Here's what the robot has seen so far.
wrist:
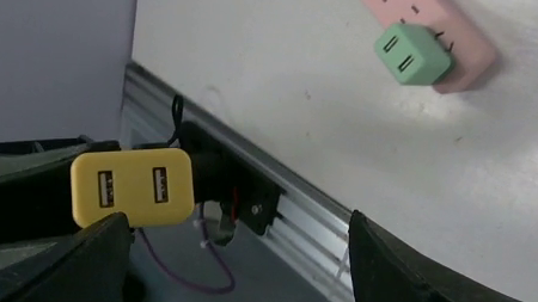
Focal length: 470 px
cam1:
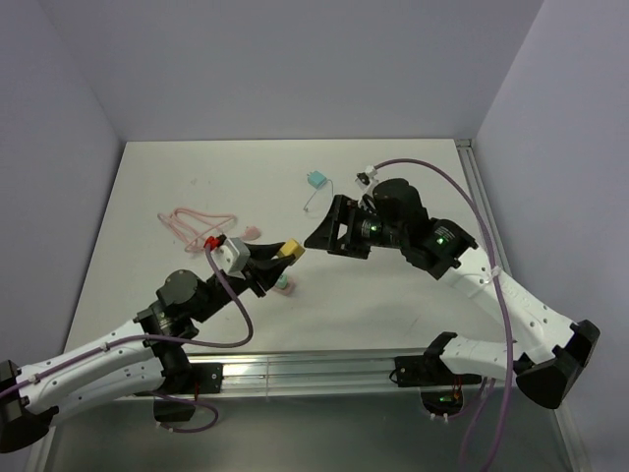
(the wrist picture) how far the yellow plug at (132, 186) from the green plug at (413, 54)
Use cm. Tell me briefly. Best guess: 22.6 cm.
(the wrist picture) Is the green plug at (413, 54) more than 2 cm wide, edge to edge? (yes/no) yes
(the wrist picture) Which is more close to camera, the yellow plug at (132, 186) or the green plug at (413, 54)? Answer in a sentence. It's the yellow plug.
